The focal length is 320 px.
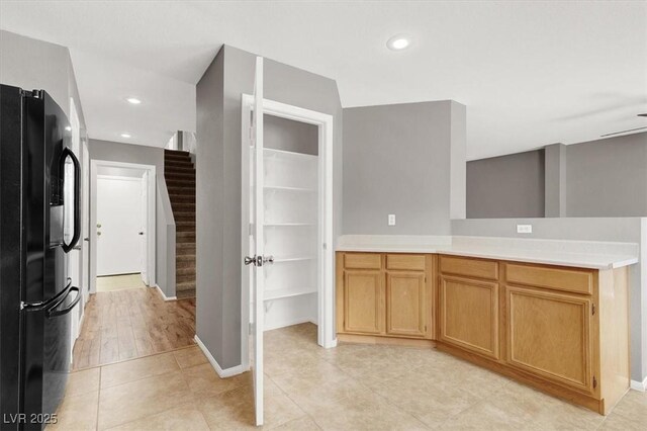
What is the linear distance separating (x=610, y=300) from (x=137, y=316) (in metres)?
4.52

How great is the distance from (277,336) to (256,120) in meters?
2.26

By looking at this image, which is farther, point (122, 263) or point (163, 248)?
point (122, 263)

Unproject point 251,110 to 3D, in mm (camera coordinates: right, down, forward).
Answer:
(-574, -830, 2518)

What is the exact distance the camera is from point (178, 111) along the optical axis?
3.98 meters

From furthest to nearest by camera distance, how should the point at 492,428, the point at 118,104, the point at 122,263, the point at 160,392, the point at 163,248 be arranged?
the point at 122,263
the point at 163,248
the point at 118,104
the point at 160,392
the point at 492,428

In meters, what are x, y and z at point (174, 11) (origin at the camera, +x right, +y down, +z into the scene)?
(-0.96, -1.32, 2.05)

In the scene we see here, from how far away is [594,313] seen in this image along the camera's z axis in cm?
196

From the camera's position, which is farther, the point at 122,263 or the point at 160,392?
the point at 122,263

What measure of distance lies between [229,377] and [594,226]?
3061 mm

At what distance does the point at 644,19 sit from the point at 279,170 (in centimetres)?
309

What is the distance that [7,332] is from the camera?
152 cm

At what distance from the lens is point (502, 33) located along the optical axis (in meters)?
2.29

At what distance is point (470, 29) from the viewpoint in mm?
2246

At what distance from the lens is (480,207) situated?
23.4 feet

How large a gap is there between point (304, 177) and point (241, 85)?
4.50ft

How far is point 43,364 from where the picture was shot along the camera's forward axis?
1.62 metres

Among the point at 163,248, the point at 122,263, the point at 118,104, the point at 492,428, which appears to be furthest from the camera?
the point at 122,263

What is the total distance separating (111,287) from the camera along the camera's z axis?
548cm

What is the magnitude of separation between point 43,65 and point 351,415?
3.31 meters

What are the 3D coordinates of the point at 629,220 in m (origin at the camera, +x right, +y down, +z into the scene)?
(2.26, 0.03, 2.35)

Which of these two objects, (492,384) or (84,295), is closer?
(492,384)

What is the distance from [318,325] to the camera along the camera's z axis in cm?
303
